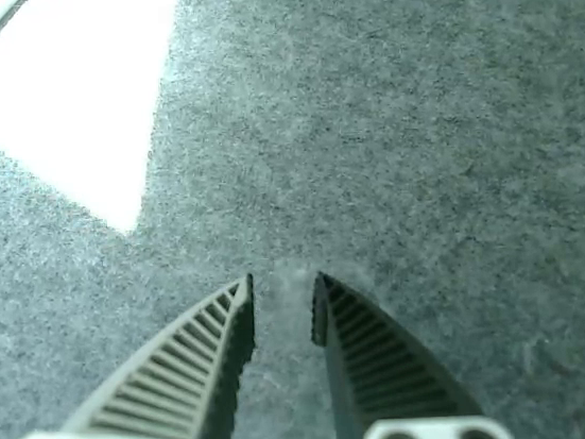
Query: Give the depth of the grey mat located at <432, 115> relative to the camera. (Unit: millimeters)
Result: 217mm.
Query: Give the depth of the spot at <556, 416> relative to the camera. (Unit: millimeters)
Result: 171mm.
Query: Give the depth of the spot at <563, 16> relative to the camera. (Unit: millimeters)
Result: 236mm.
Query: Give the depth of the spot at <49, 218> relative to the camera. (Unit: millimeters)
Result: 205mm.
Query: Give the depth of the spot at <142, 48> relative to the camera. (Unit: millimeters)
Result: 235mm.
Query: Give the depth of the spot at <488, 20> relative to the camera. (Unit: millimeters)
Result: 236mm.
